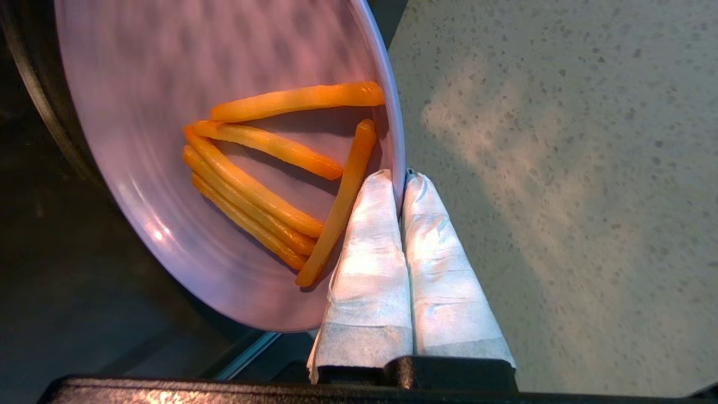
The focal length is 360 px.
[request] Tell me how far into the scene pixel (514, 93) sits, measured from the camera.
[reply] About 0.176 metres.
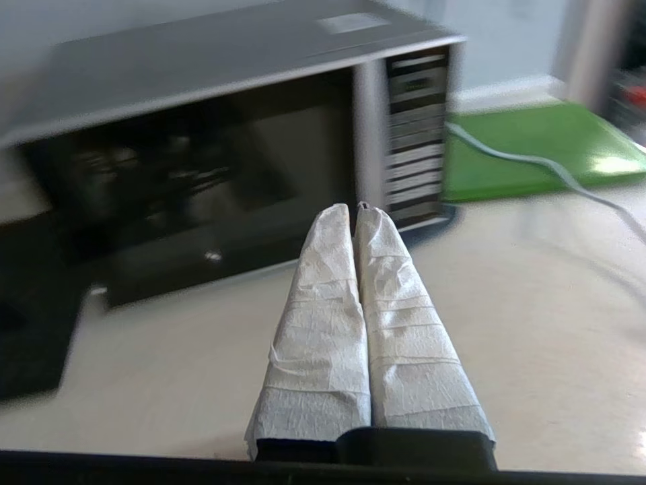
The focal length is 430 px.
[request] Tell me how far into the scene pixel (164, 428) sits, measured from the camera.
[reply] About 0.456 metres.
